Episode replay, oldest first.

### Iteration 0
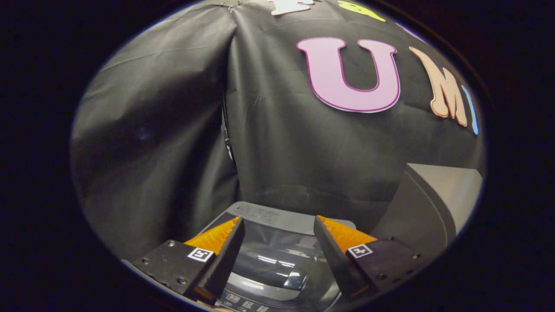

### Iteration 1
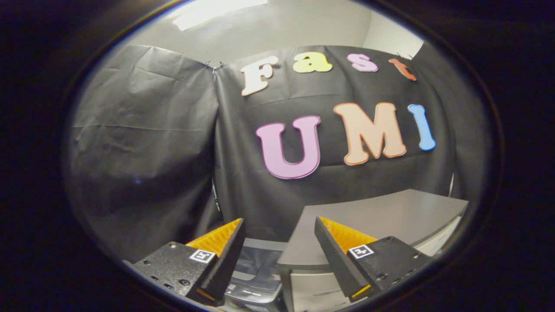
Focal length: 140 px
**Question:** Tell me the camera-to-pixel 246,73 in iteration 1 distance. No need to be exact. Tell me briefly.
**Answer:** Close to 50 cm.

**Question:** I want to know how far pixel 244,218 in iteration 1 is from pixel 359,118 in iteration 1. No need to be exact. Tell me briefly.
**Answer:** The distance is about 56 cm.

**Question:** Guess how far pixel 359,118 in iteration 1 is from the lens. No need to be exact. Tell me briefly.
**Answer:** Maybe 37 cm.

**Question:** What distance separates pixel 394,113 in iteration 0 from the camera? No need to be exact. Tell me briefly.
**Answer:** 16 cm from the camera.

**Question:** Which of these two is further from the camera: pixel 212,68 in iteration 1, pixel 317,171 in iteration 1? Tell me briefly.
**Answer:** I think pixel 212,68 in iteration 1.

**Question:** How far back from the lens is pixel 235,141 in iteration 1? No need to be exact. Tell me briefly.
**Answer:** It's about 51 cm away.

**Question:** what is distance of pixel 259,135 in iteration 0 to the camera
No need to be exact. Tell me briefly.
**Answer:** Approximately 27 cm.

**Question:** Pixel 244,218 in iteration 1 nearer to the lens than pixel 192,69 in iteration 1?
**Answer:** yes

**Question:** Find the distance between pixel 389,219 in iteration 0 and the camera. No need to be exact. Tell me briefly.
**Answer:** Estimated at 22 cm.

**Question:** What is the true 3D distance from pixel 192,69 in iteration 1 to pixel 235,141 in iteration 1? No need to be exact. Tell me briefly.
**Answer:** The distance is about 68 cm.

